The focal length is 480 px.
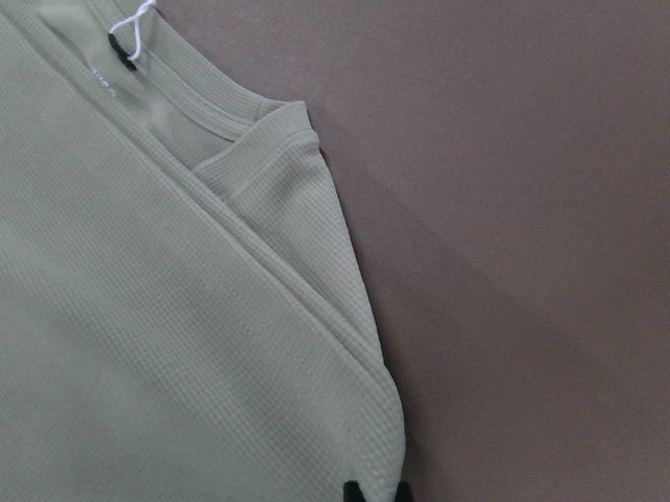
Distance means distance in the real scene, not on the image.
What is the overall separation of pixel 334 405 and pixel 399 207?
0.087 metres

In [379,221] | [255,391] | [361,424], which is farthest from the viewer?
[379,221]

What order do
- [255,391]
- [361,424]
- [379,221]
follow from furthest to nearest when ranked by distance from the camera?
[379,221] > [255,391] > [361,424]

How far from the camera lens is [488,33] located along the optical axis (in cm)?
21.8

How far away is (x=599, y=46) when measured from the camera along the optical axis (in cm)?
21.3

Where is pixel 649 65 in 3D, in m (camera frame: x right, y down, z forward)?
(0.136, -0.080, 0.209)

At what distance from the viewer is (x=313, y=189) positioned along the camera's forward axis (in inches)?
8.34

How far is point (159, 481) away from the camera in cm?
19.8

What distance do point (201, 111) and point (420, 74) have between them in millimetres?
102

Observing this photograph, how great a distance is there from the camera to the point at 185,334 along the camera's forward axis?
20.1cm

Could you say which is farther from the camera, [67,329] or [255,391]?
[67,329]

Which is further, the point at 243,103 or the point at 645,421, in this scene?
the point at 243,103

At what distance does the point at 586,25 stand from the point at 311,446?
21.3cm

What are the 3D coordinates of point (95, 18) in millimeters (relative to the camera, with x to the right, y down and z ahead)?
(-121, -116, 242)

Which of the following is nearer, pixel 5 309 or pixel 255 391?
pixel 255 391

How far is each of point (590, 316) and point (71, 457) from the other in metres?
0.226

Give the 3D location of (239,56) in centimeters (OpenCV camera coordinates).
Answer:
(-4.6, -9.2, 23.0)

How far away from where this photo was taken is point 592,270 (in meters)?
0.198

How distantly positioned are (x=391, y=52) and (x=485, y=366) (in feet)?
0.473

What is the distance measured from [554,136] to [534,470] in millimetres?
137

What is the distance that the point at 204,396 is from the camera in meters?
0.192

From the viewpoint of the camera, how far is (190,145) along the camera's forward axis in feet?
0.734

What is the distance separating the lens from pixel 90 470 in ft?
0.673
